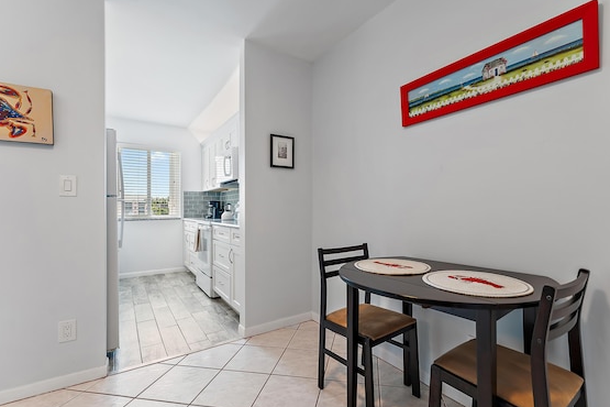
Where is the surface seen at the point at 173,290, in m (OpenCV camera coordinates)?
(-1.75, 1.18, 4.00)

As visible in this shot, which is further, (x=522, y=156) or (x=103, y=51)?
(x=103, y=51)

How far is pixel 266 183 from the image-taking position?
8.63 ft

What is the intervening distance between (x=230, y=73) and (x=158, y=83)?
0.91m

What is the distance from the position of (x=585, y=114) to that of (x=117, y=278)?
9.28 feet

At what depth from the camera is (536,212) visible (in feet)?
4.07

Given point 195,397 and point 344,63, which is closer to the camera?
point 195,397

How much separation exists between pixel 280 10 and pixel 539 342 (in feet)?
7.98

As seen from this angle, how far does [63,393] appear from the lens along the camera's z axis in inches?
69.9

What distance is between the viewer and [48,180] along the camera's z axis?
1851 millimetres

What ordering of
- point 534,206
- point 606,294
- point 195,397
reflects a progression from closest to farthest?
point 606,294
point 534,206
point 195,397

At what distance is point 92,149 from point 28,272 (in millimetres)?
807

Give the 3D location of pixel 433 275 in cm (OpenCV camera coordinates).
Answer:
(59, 33, 129)

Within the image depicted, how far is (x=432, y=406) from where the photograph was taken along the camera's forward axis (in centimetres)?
108

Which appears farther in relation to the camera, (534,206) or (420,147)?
(420,147)

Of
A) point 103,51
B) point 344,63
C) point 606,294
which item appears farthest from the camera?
point 344,63

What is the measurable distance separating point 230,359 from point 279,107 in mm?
2112

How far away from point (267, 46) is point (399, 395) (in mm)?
2846

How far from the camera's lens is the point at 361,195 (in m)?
2.29

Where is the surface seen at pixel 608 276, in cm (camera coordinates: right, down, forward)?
(116, 28, 103)

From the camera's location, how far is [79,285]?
6.28 ft

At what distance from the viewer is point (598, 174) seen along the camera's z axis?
3.51ft

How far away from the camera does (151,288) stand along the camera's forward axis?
4113 millimetres
